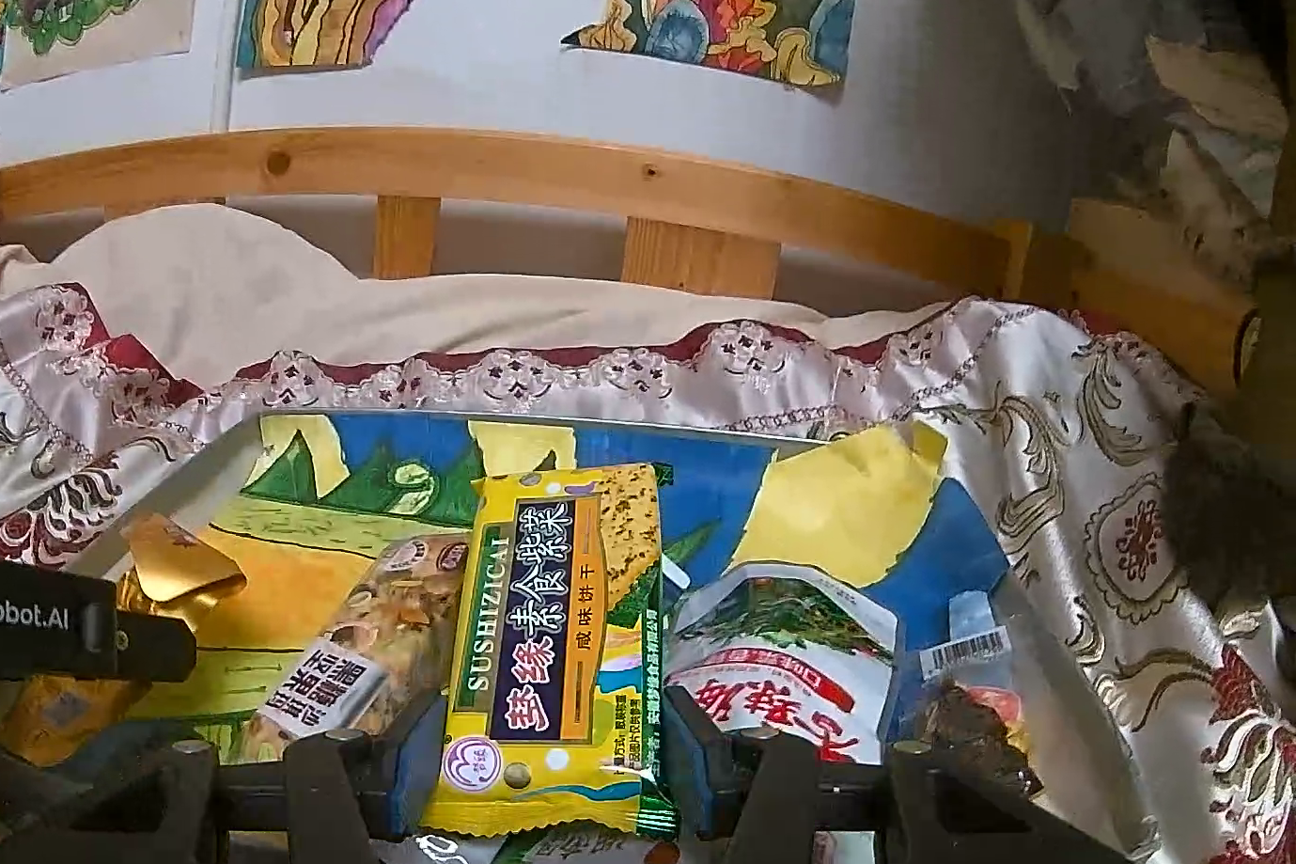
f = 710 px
**Do you know how wide the yellow cracker pack at <552, 725> is? Answer in cm. Round it.**
The yellow cracker pack at <552, 725> measures 4 centimeters across.

**How far is the wooden bed rail at <709, 228> from where the picture was taken? Answer in cm. Round it.**
From the viewpoint of this photo, the wooden bed rail at <709, 228> is 48 centimeters away.

**For this image, determine the depth of the yellow cracker pack at <552, 725>. Answer in cm. Round it.**
The camera's distance to the yellow cracker pack at <552, 725> comes out to 14 centimeters.

**depth of the gold foil packet at <180, 576>
Answer in cm. Round it.**
The camera is separated from the gold foil packet at <180, 576> by 19 centimeters.

